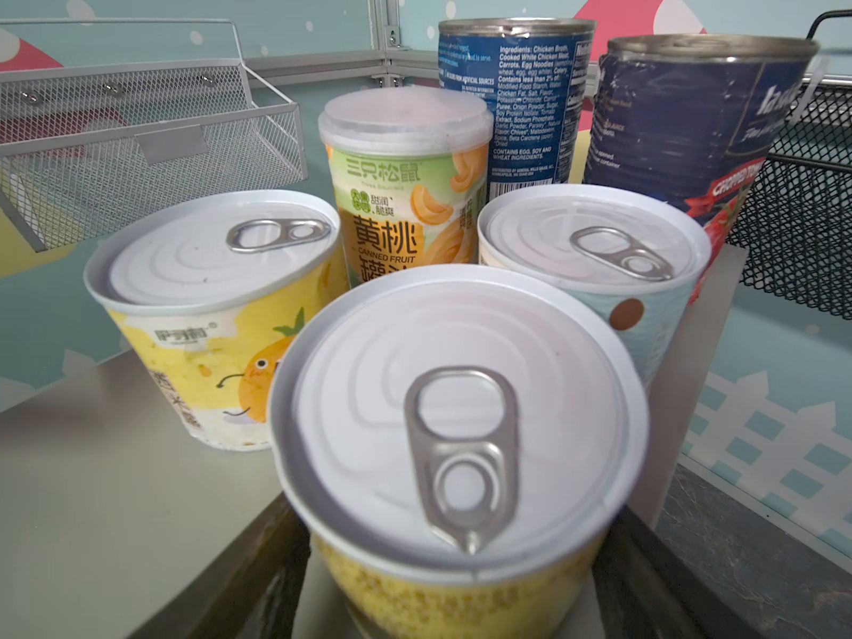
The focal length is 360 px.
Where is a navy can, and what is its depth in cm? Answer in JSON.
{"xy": [695, 96], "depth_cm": 13.0}
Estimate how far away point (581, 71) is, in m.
0.185
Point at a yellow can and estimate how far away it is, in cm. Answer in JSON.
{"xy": [209, 280], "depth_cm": 10.5}
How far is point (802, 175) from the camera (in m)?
0.199
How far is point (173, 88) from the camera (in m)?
0.412
